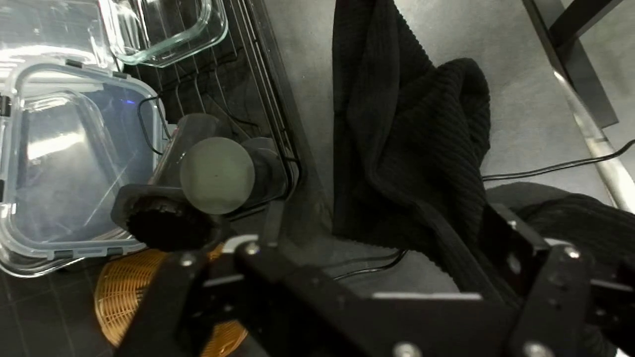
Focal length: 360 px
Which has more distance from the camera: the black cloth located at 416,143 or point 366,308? It would be the black cloth located at 416,143.
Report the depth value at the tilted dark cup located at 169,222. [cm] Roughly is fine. I'd estimate 31 cm.
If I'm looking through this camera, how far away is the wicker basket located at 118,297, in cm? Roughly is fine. Maybe 49 cm.
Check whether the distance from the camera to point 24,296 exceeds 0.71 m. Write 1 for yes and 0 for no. 0
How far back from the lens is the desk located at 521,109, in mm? It's 381 mm away.
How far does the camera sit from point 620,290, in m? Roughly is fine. Roughly 0.11 m.
